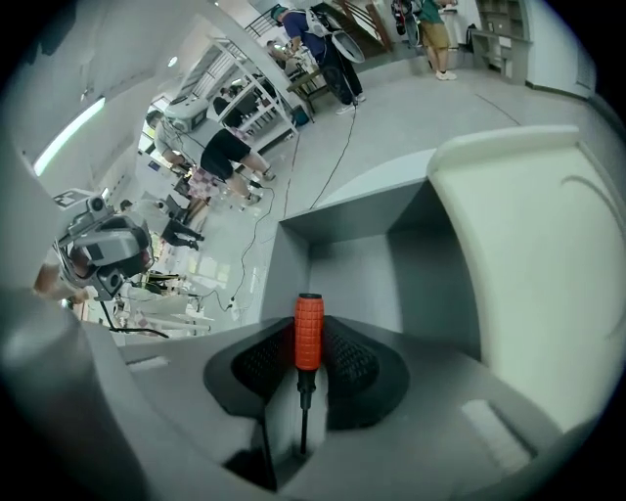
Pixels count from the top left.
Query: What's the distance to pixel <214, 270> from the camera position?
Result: 1.73 metres.
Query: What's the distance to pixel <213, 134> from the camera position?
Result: 1.08 metres.
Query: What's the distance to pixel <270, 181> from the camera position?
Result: 1.76 metres.
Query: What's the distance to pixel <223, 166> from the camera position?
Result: 1.28 metres.
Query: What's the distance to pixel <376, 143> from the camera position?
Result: 1.07 metres.
